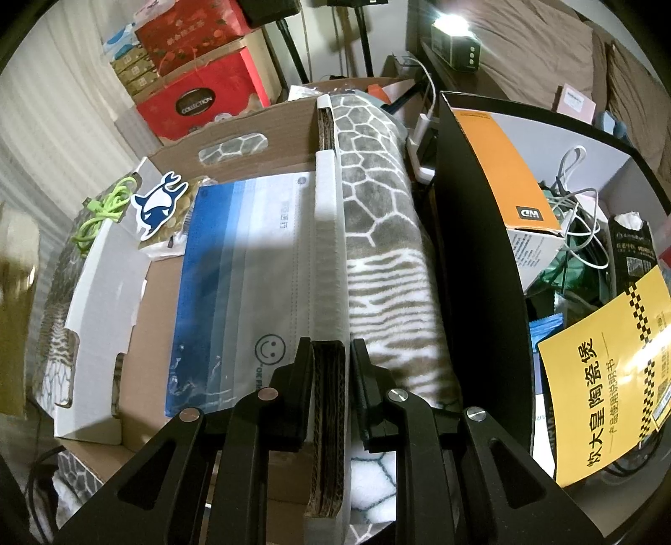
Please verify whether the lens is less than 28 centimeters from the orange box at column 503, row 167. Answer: yes
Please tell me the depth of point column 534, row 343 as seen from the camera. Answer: 11.8 centimeters
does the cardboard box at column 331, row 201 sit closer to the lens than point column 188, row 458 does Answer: no
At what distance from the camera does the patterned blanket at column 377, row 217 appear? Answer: 16.6 centimeters
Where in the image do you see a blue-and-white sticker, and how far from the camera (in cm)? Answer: column 157, row 205, 16.6 centimeters
